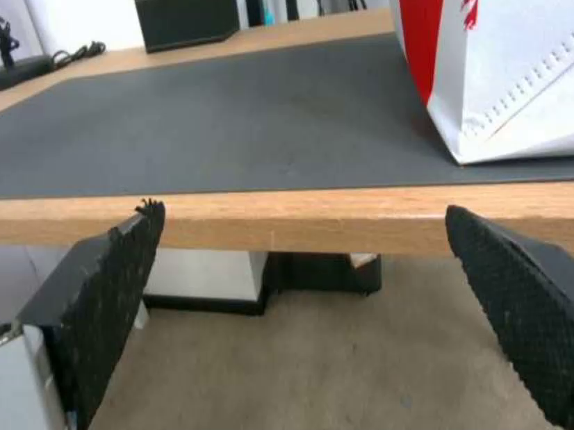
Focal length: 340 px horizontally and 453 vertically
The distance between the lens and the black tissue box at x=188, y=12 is 73.0 cm.
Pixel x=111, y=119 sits 46.2 cm from the camera.
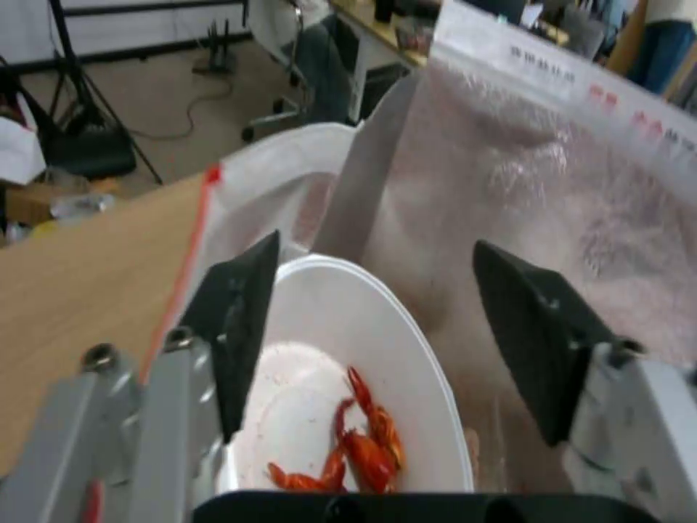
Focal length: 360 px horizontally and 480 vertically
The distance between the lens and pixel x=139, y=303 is 46.2 cm.
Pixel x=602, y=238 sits 23.2 cm from the camera.
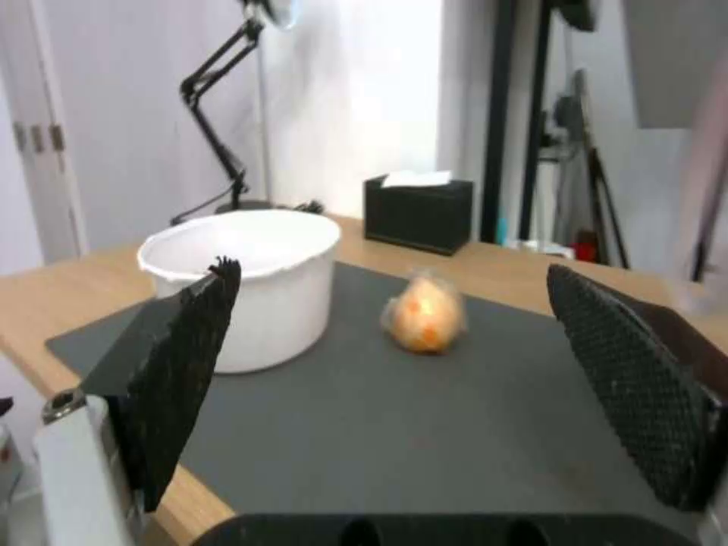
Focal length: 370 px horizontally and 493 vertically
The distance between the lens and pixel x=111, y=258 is 72.0 cm.
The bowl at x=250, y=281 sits 35.0 cm from the camera.
